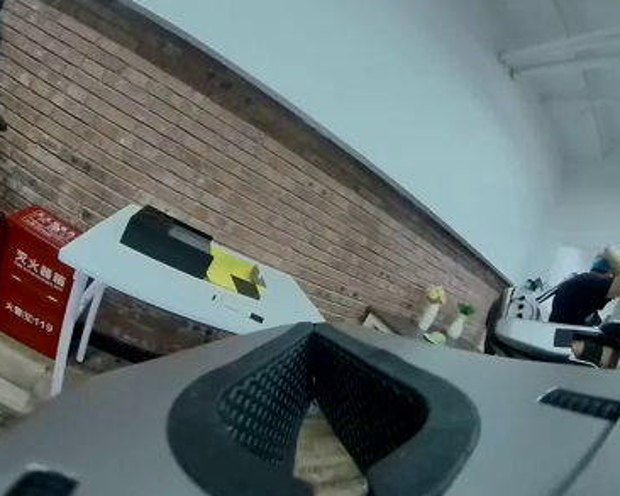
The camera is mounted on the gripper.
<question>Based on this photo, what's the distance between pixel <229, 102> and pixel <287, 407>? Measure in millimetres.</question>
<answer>about 1117 millimetres</answer>
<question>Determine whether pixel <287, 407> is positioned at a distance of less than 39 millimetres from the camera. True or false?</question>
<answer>false</answer>
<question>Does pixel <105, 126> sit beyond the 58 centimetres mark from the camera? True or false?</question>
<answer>true</answer>
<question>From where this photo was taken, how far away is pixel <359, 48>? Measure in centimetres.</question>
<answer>about 92.2 centimetres</answer>
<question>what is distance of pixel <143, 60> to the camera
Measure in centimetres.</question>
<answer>about 73.4 centimetres</answer>
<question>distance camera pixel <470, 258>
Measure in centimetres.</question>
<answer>about 193.4 centimetres</answer>
